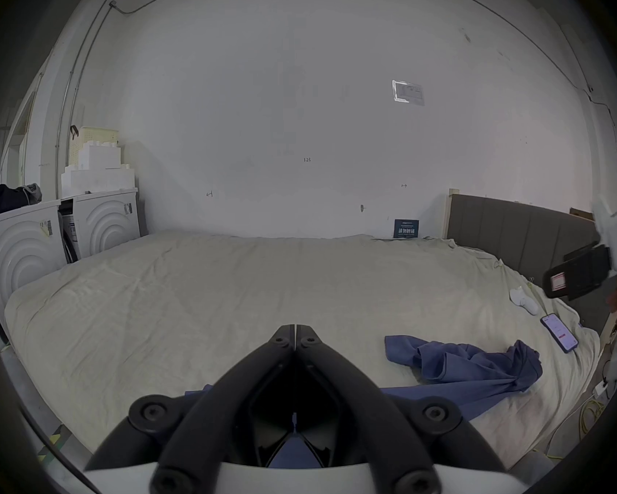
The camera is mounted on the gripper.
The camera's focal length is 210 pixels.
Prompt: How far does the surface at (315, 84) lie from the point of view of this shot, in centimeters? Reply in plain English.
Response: The estimated depth of the surface at (315, 84) from the camera is 100.2 cm.

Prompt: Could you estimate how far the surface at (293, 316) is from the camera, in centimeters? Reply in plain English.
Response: The surface at (293, 316) has a depth from the camera of 46.6 cm.

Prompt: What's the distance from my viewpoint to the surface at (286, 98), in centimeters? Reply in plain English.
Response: The surface at (286, 98) has a depth from the camera of 103.5 cm.

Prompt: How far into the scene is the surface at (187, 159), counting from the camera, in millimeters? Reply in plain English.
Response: Relative to the camera, the surface at (187, 159) sits at a depth of 1154 mm.

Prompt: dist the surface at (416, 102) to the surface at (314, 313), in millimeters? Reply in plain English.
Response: The estimated distance from the surface at (314, 313) to the surface at (416, 102) is 1388 mm.

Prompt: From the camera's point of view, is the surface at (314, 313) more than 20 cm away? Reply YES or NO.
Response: YES

